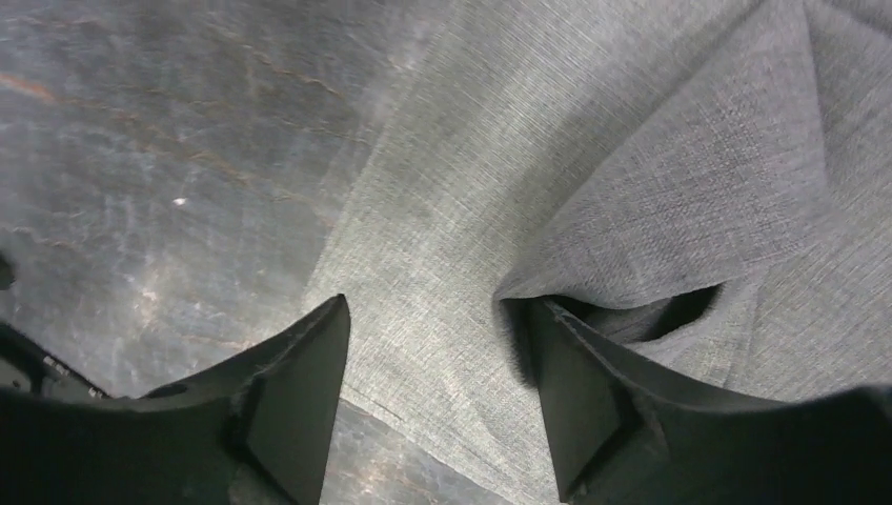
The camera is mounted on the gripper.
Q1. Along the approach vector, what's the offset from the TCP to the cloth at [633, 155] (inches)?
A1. 0.9 in

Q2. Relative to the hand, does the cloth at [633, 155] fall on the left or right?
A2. right

